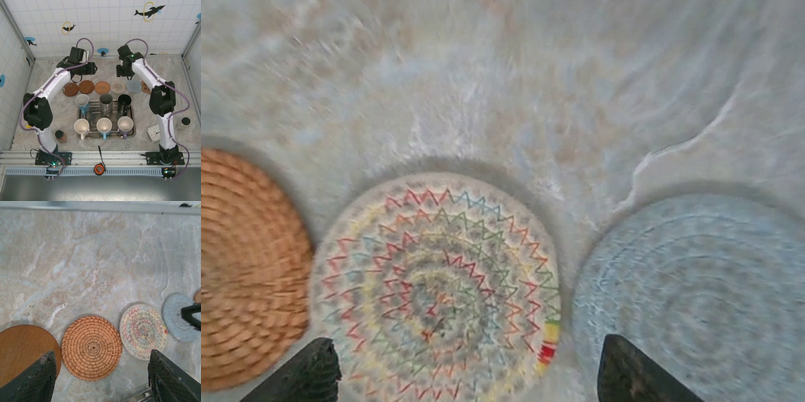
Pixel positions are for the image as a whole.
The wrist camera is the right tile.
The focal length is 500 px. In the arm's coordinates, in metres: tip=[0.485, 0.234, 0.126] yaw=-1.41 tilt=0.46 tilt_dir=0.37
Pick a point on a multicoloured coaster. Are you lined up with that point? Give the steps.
Multicoloured coaster: pixel (439, 299)
Spot straight below the gripper: (494, 268)
Gap right in the picture ≈ -0.022 m
Gap up in the picture ≈ -0.013 m
Picture right, in the arm's axes = (cos(yaw), sin(yaw)) = (cos(-1.41), sin(-1.41)) = (0.160, -0.987)
Picture up, in the arm's axes = (-sin(yaw), cos(yaw)) = (0.987, 0.160)
Move = gap right × picture right + gap up × picture up = -0.022 × (0.160, -0.987) + (-0.013) × (0.987, 0.160) = (-0.016, 0.020) m
Goal = tip + move = (0.485, 0.234) + (-0.016, 0.020) = (0.469, 0.254) m
Distance to move = √((-0.016)² + 0.020²) = 0.026 m
Lined up (within 0.02 m)? 0.026 ≥ 0.02, so no
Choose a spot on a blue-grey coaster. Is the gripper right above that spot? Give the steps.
Blue-grey coaster: pixel (712, 315)
Spot straight below the gripper: (494, 268)
Gap right in the picture ≈ 0.085 m
Gap up in the picture ≈ -0.018 m
Picture right, in the arm's axes = (cos(yaw), sin(yaw)) = (cos(-1.41), sin(-1.41)) = (0.160, -0.987)
Picture up, in the arm's axes = (-sin(yaw), cos(yaw)) = (0.987, 0.160)
Move = gap right × picture right + gap up × picture up = 0.085 × (0.160, -0.987) + (-0.018) × (0.987, 0.160) = (-0.004, -0.087) m
Goal = tip + move = (0.485, 0.234) + (-0.004, -0.087) = (0.481, 0.147) m
Distance to move = √((-0.004)² + (-0.087)²) = 0.087 m
Lined up (within 0.02 m)? 0.087 ≥ 0.02, so no
